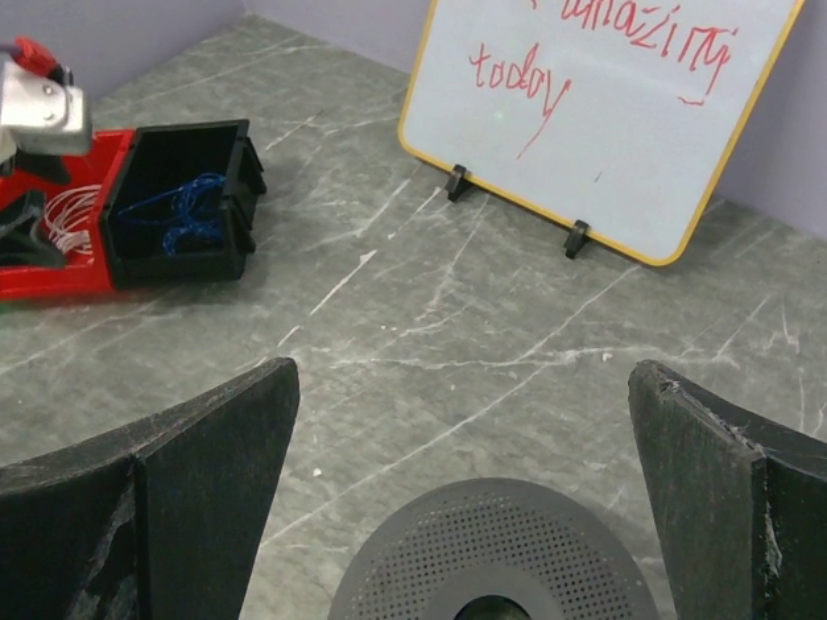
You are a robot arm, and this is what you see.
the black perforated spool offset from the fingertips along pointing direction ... 4 cm
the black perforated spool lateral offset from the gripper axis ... 1 cm right
